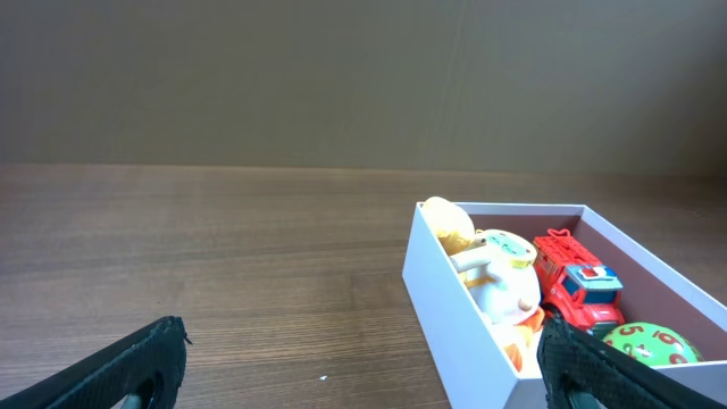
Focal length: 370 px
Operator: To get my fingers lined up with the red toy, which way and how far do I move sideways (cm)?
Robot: Right 18.2 cm.
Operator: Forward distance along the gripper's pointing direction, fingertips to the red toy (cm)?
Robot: 17.6 cm.
